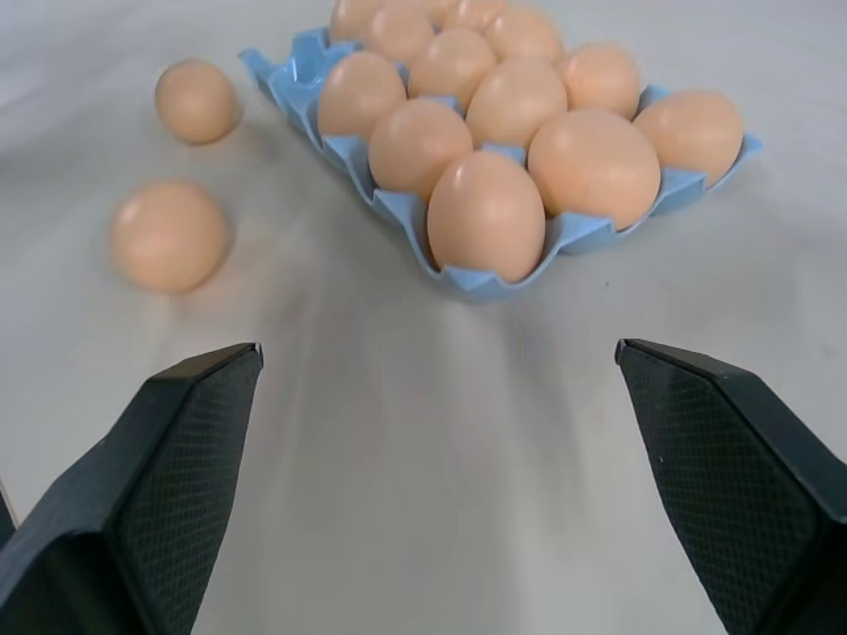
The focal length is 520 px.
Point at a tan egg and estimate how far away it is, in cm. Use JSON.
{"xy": [168, 228], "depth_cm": 18.7}
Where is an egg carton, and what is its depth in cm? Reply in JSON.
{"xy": [293, 85], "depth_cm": 26.9}
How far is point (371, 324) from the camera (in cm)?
19.3
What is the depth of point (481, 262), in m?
0.168
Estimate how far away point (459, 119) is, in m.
0.193
